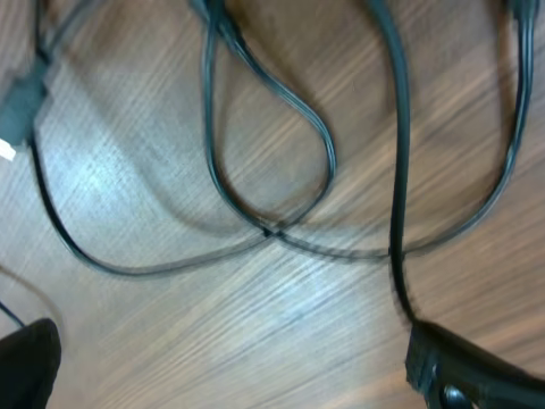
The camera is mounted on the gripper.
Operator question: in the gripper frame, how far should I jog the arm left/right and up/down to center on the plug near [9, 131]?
In the end effector's frame, pointing the fingers straight at the plug near [9, 131] calls for a shift of 10.1 centimetres to the left and 3.4 centimetres up.
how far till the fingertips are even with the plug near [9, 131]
8.6 centimetres more.
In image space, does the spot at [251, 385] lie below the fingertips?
Yes.
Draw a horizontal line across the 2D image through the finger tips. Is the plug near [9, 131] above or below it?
In the 2D image, the plug near [9, 131] is above the finger tips.
